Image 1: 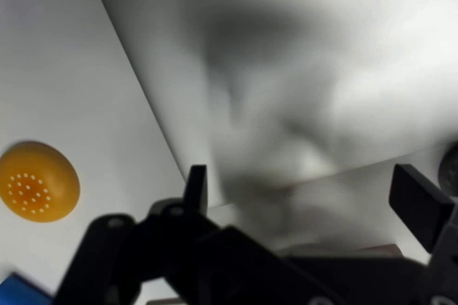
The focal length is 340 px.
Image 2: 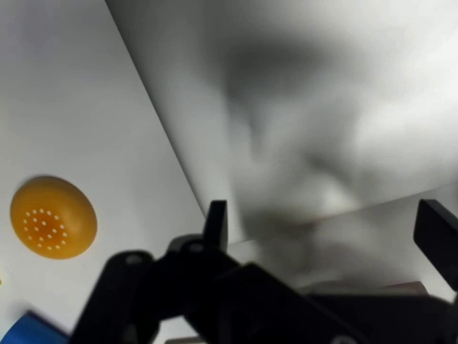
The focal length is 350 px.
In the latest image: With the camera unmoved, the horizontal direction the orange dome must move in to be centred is right.
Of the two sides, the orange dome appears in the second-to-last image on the left.
